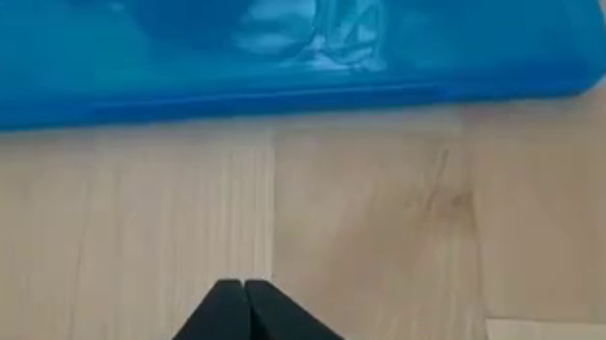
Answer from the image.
Question: If you measured straight from the spot at pixel x=185, y=308 to the spot at pixel x=424, y=294 with a ruler, what would you get, in centimeters?
Answer: 5.4 centimetres

Question: i need the depth for the spot at pixel x=74, y=0
In centimeters, please.
Answer: 16.7 centimetres

Question: Calculate the distance from the spot at pixel x=199, y=337 to the spot at pixel x=74, y=0. In centimeters, please.
Answer: 12.3 centimetres

Question: Distance from camera: which is greater, the spot at pixel x=291, y=37 or the spot at pixel x=199, y=337?
Answer: the spot at pixel x=291, y=37

Question: Find the depth of the spot at pixel x=39, y=91. In centimeters, please.
Answer: 15.2 centimetres

Question: Distance of the spot at pixel x=74, y=150 from camera < 9 centimetres? (Y/N)
Answer: N

